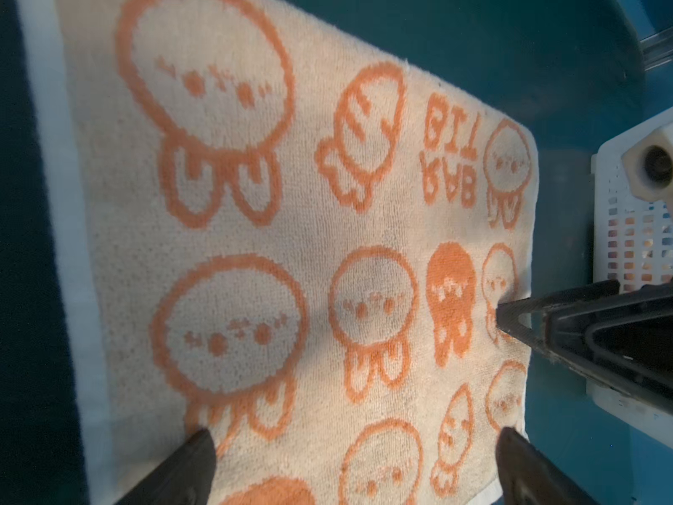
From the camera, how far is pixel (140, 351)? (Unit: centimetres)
8.5 cm
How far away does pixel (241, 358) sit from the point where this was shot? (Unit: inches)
3.9 in
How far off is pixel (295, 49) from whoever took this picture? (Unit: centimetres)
10.7 cm
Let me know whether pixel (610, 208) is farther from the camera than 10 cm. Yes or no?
Yes
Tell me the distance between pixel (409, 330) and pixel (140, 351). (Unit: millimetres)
108 mm
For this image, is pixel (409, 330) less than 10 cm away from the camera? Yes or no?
No
